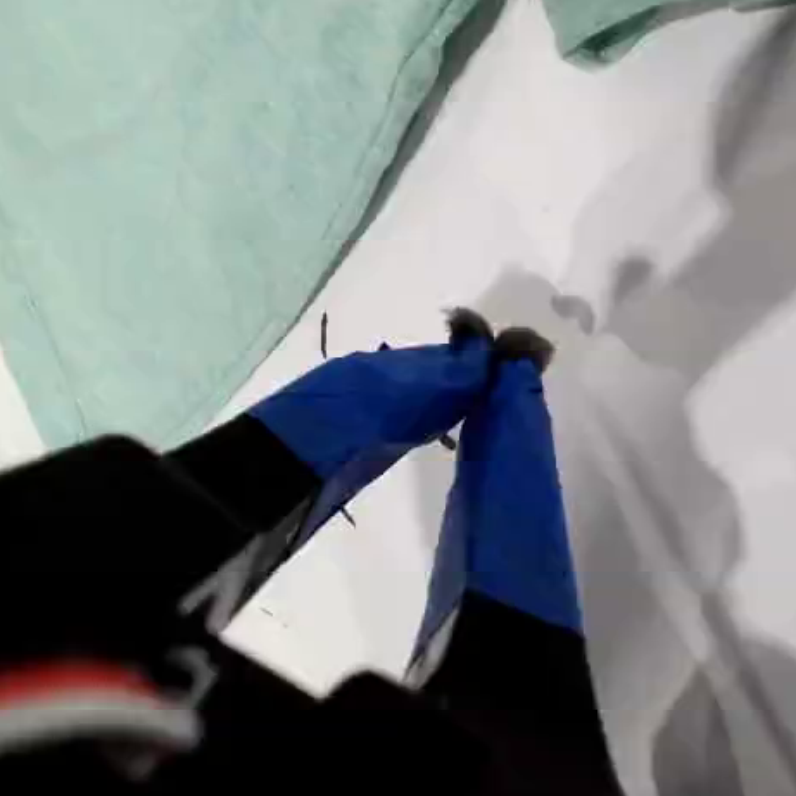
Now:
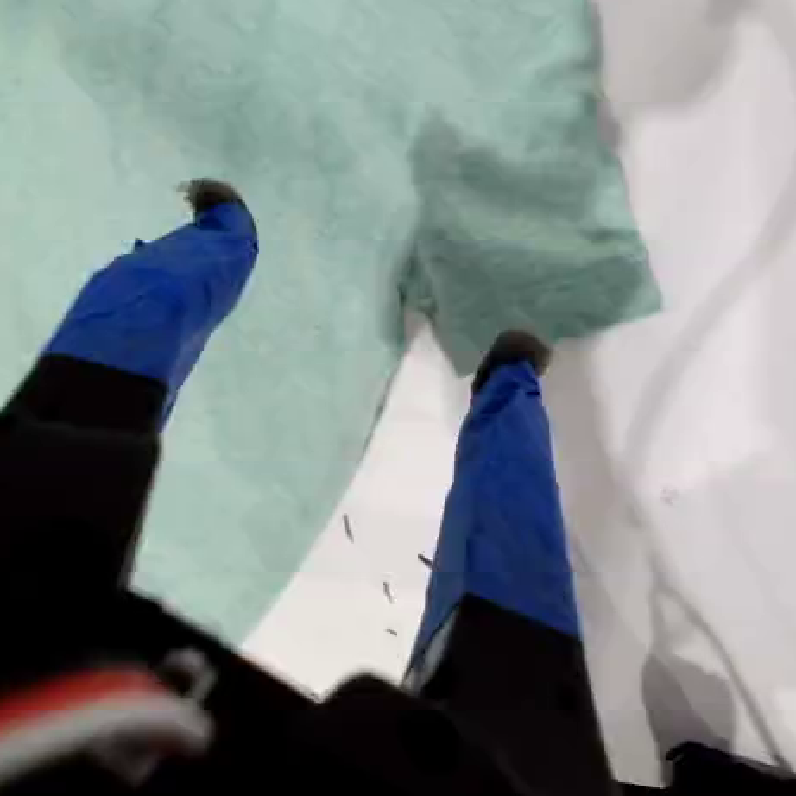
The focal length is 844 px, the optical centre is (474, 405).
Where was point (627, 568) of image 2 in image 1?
[730, 566]
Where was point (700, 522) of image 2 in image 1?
out of view
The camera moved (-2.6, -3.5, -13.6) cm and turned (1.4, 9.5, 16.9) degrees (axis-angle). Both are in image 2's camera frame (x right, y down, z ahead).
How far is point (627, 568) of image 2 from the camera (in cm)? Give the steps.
Same point in image 1: (730, 566)
Lens distortion: small
Corrected for the turn = (730, 566) rotated by (-1.4, -9.5, -16.9) degrees = (623, 522)
Shift in y = 522 - 568 = -46 px
Pixels from centre = 522 - 405 = 117 px
Depth = (focal length * move down - pixels from centre * move ahead) / shift = (844 * (-3.5) - 117 * (-13.6)) / (-46) = (-2954 - (-1591.2)) / (-46) = -1362.8 / (-46) = 29.6 cm
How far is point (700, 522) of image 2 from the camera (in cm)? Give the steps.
Same point in image 1: out of view, so can't triangulate
Estimated depth ~ 29.0 cm
